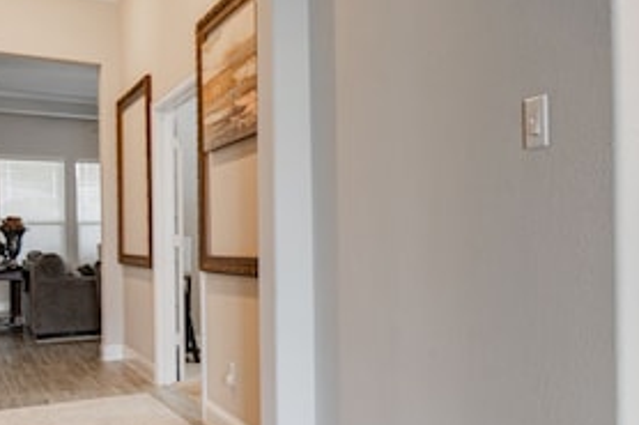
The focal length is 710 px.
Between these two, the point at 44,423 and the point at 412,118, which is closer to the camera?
the point at 412,118

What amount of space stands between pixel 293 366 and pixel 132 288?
360 centimetres

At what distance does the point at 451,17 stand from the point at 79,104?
30.0ft

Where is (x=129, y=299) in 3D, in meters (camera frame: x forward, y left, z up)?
(6.00, 1.43, -0.70)

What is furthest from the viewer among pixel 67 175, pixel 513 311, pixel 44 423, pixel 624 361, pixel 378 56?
pixel 67 175

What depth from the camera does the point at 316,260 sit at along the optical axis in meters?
2.61

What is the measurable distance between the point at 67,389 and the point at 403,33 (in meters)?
3.99

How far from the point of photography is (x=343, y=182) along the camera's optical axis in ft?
7.88

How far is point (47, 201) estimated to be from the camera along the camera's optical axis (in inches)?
428

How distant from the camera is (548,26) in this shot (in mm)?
1468

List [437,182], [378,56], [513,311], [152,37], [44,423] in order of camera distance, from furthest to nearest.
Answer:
[152,37] > [44,423] > [378,56] > [437,182] > [513,311]

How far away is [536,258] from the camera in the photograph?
149 centimetres

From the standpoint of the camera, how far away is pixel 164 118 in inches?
202

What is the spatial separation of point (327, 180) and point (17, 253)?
7515 mm

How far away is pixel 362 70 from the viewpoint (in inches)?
90.3

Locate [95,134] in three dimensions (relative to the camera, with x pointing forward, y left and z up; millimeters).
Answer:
(11050, 3057, 1087)

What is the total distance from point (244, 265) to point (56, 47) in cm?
365

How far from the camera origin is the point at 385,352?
214 cm

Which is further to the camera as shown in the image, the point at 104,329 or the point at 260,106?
the point at 104,329

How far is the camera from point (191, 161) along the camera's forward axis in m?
5.80

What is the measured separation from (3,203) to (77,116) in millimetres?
1507

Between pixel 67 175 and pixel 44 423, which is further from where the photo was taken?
pixel 67 175

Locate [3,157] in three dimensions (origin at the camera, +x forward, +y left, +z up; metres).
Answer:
(10.66, 4.09, 0.71)
